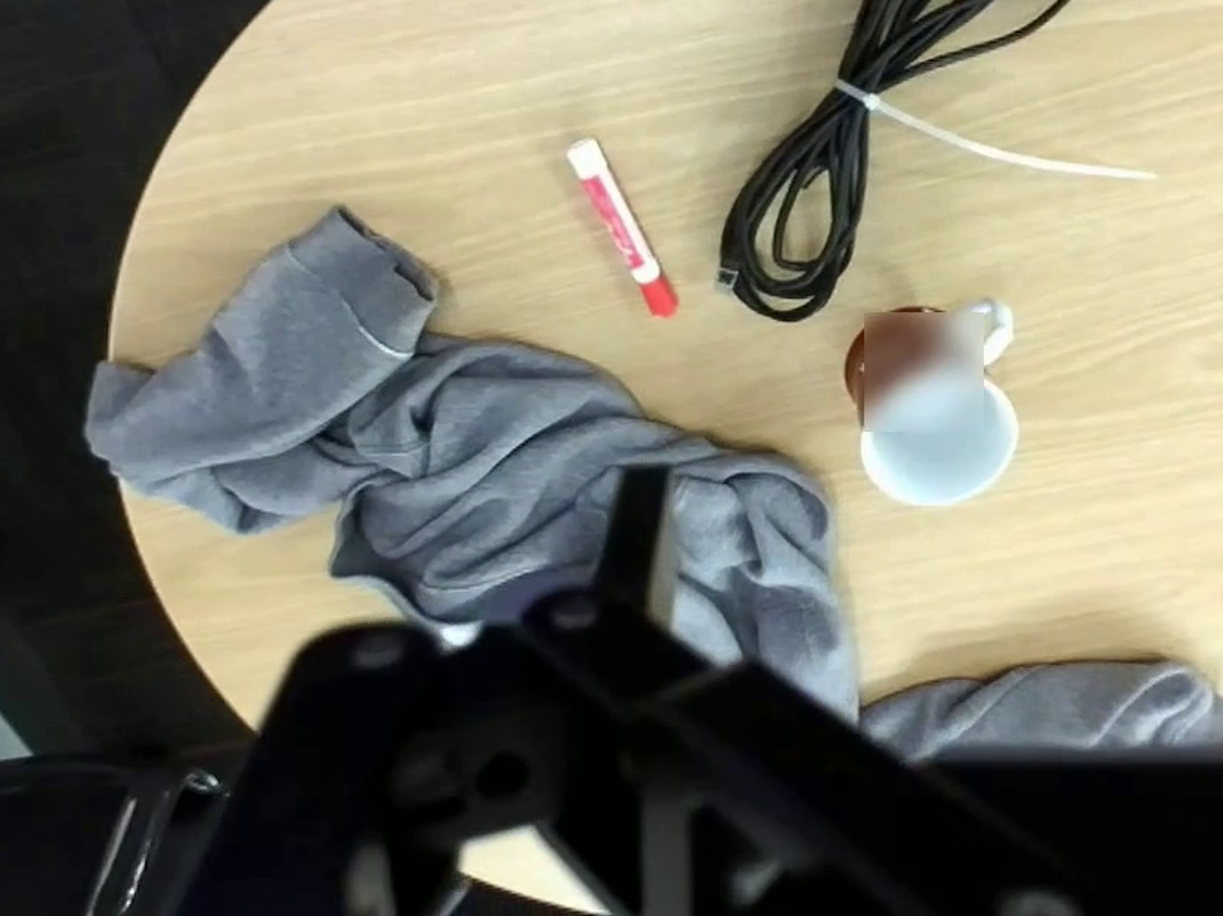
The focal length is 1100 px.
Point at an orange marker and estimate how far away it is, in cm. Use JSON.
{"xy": [619, 223], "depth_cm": 65.8}
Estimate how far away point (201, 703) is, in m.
1.759
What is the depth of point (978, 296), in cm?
71.2
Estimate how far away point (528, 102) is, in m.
0.632
